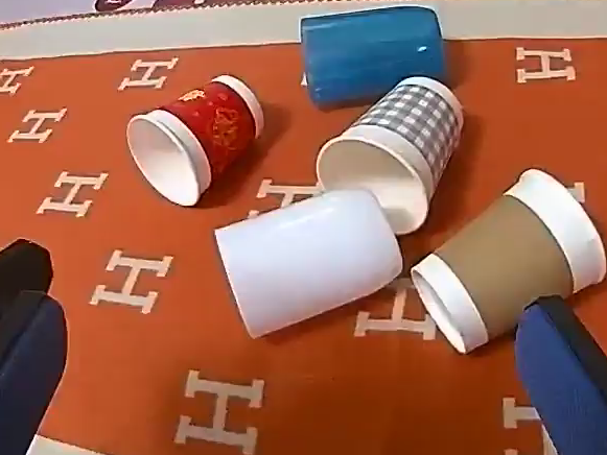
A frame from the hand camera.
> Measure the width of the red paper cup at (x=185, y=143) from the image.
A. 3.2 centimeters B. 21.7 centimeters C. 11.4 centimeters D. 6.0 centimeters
D. 6.0 centimeters
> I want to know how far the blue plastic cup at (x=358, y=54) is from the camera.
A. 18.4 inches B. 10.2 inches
A. 18.4 inches
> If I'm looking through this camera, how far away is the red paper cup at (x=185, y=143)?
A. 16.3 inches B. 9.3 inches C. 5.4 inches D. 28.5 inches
A. 16.3 inches
